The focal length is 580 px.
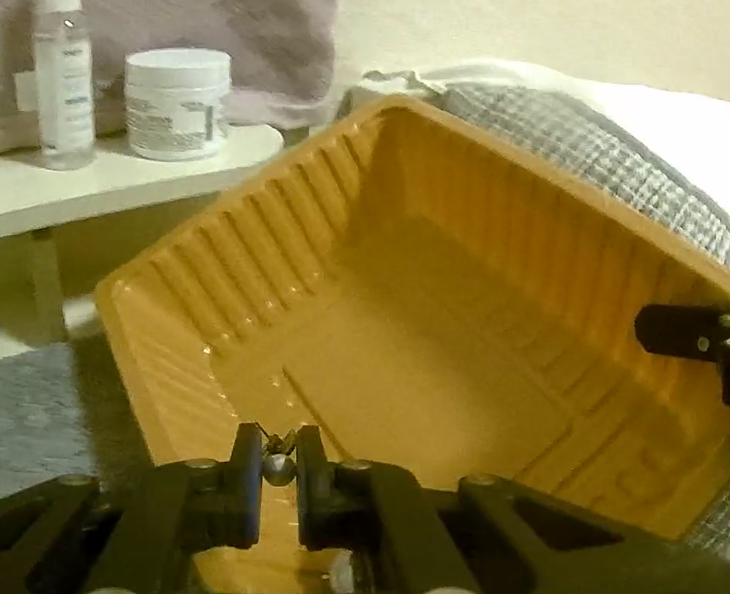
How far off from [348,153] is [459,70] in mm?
186

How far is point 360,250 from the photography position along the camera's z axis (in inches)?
13.84

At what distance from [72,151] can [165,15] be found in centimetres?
10.9

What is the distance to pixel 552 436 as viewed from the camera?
243 millimetres

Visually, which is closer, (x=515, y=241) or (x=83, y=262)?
(x=515, y=241)

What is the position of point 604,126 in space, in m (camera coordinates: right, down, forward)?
(0.166, -0.114, 0.359)

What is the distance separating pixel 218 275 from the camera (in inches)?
12.37

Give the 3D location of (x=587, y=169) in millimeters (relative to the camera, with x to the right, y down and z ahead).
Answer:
(140, -78, 335)

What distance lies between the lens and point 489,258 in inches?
12.26

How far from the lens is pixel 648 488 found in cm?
20.9

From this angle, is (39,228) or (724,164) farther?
(724,164)

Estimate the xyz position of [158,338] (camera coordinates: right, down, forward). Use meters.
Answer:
(-0.104, 0.021, 0.278)

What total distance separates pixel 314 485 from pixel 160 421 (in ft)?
0.441

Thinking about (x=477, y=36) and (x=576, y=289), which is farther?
(x=477, y=36)

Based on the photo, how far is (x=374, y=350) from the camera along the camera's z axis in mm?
300

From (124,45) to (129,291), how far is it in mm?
156

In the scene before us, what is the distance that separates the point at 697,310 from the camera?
0.619 feet

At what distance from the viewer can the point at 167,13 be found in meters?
0.317

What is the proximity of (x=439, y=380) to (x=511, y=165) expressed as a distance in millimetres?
108

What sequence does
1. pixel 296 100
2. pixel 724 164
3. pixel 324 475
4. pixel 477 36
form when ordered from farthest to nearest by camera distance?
pixel 724 164 > pixel 477 36 > pixel 296 100 > pixel 324 475

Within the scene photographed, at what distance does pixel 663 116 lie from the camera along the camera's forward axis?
57.3 centimetres

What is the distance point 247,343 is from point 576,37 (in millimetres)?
603

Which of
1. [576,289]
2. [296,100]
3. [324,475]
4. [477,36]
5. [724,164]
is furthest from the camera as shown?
[724,164]
